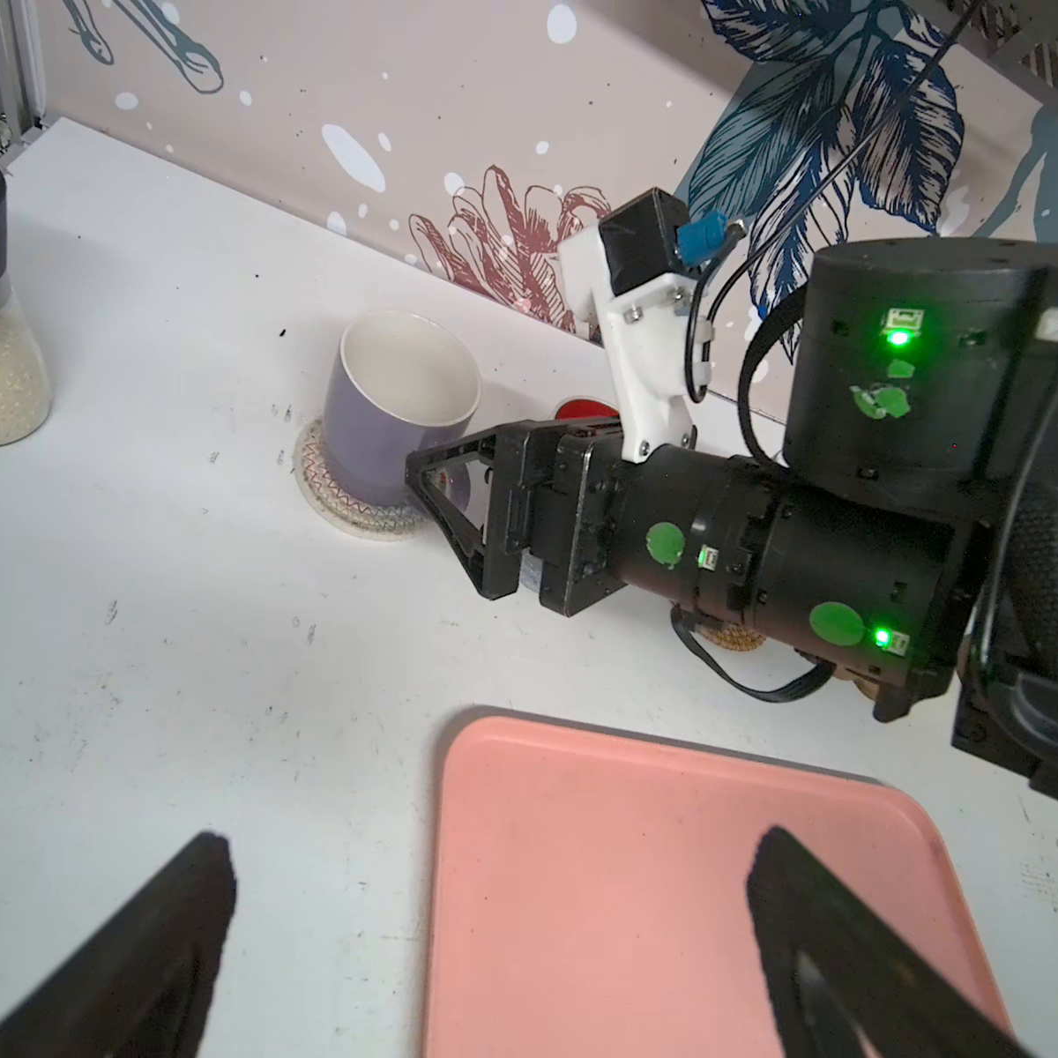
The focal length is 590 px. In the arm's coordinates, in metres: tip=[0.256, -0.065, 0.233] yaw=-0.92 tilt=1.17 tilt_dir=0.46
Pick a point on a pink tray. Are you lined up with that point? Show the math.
Pink tray: pixel (634, 916)
Spot straight below the gripper: (282, 951)
Error right in the picture ~ 0.182 m
Error up in the picture ~ 0.018 m
Picture right, in the arm's axes = (cos(yaw), sin(yaw)) = (cos(-0.92), sin(-0.92)) = (0.606, -0.796)
Picture up, in the arm's axes = (-sin(yaw), cos(yaw)) = (0.796, 0.606)
Move = error right * picture right + error up * picture up = 0.182 * (0.606, -0.796) + 0.018 * (0.796, 0.606) = (0.125, -0.134) m
Goal = tip + move = (0.256, -0.065) + (0.125, -0.134) = (0.381, -0.199) m
Distance to move = sqrt(0.125**2 + (-0.134)**2) = 0.183 m
Lined up (within 0.02 m)? 0.183 >= 0.02, so no
